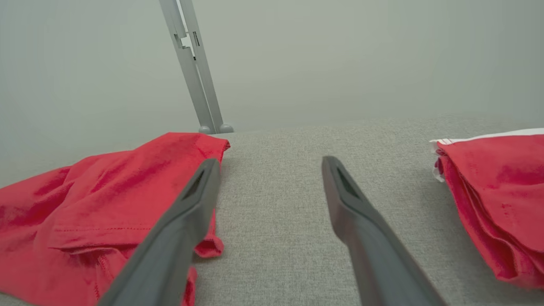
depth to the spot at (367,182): 28.6 cm
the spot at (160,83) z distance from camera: 72.3 cm
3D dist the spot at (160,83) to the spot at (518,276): 78.5 cm
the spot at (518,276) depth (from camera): 14.9 cm
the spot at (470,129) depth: 36.1 cm
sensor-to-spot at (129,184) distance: 23.7 cm
